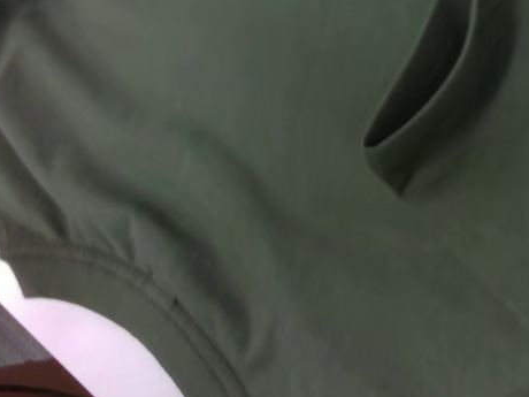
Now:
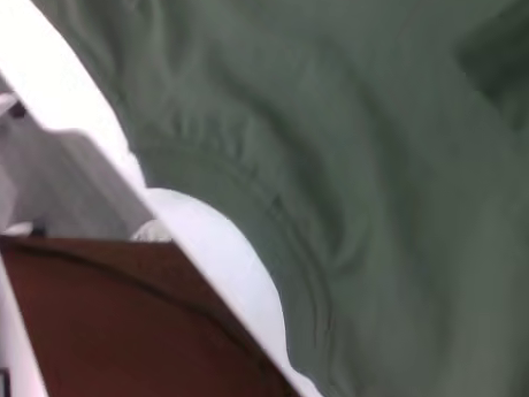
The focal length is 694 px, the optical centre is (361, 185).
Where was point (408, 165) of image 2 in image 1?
[304, 243]
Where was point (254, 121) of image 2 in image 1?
[137, 219]
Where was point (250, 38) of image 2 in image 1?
[118, 132]
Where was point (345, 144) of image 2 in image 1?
[235, 230]
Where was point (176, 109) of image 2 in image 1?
[53, 218]
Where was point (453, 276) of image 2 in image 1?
[369, 356]
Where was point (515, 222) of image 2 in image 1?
[421, 289]
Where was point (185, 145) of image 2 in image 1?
[69, 255]
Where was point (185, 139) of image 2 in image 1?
[68, 249]
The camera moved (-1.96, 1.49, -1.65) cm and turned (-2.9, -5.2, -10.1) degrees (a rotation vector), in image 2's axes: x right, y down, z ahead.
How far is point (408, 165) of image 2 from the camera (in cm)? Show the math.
In image 1: (304, 243)
Lens distortion: small
Corrected for the turn = (304, 243) rotated by (2.9, 5.2, 10.1) degrees = (361, 202)
Parallax in x = 361 − 408 = -47 px
Pixels from centre = 361 − 361 = 0 px
Depth = (focal length × move right − pixels from centre × move ahead) / parallax = (694 × (-1.96) − 0 × (-1.65)) / (-47) = (-1360.24 − 0) / (-47) = -1360.24 / (-47) = 28.9 cm
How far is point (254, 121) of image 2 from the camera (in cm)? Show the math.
In image 1: (137, 219)
Lens distortion: small
Corrected for the turn = (137, 219) rotated by (2.9, 5.2, 10.1) degrees = (205, 150)
Parallax in x = 205 − 254 = -49 px
Pixels from centre = 205 − 361 = -156 px
Depth = (focal length × move right − pixels from centre × move ahead) / parallax = (694 × (-1.96) − (-156) × (-1.65)) / (-49) = (-1360.24 − 257.4) / (-49) = -1617.64 / (-49) = 33.0 cm
